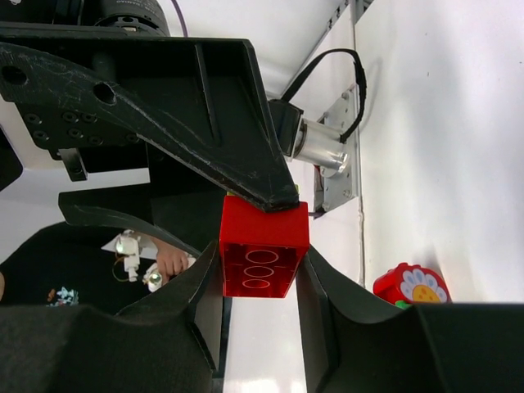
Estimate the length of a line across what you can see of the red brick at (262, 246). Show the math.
True size ≈ 3.1 cm
Opposite edges: (220, 246), (308, 248)
Apparent size = √((308 - 220)² + (248 - 246)²) = 88 px
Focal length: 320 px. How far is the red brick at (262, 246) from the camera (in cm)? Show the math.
Distance = focal length × true size / apparent size = 320 × 3.1 / 88 = 11.3 cm
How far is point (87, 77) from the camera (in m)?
0.117
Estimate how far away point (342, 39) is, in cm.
61.2
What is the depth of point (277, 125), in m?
0.452
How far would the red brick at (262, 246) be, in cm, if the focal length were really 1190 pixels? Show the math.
Distance = focal length × true size / apparent size = 1190 × 3.1 / 88 = 41.9 cm
